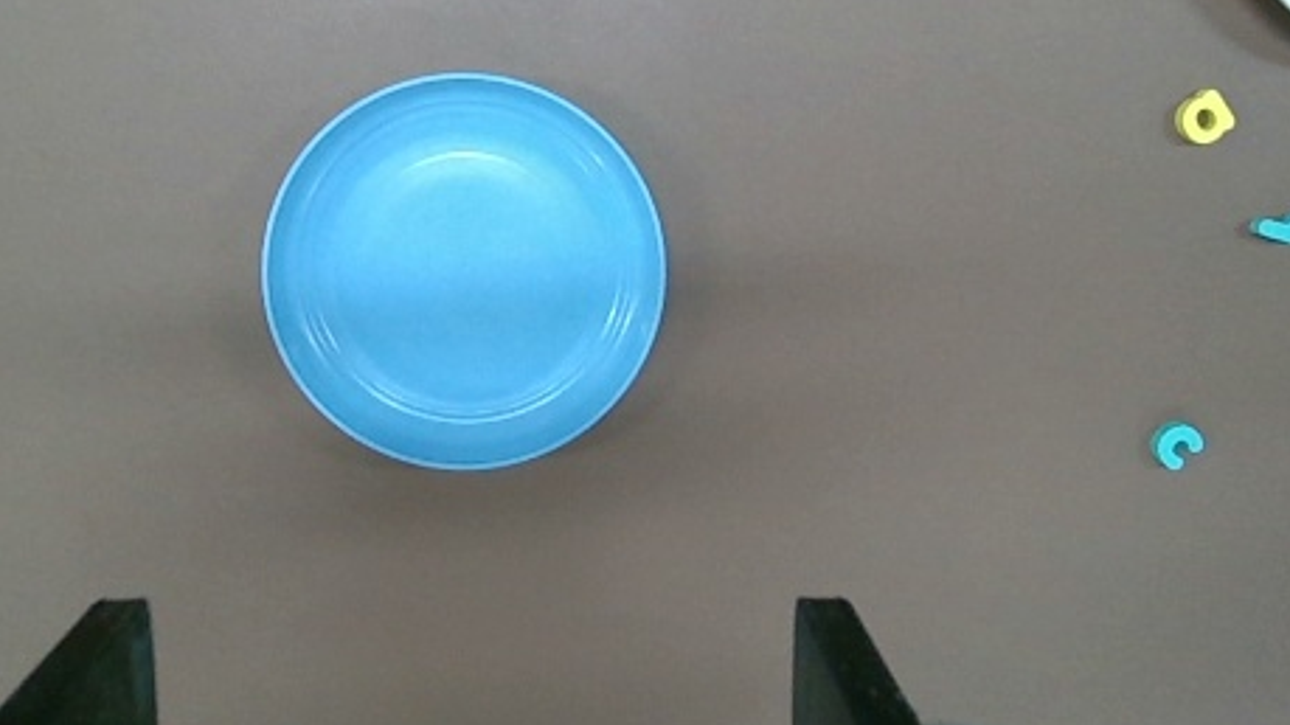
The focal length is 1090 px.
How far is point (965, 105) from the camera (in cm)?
56.1
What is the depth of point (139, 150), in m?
0.545
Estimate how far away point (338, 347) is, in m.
0.549
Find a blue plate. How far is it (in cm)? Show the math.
Position in the image: (465, 262)
Opposite edges: (262, 271), (664, 271)
Size in pixels = 664 - 262 = 402 px
True size: about 19.7 cm
Distance from the camera = focal length * true size / size in pixels = 1090 * 19.7 / 402 = 53.4 cm
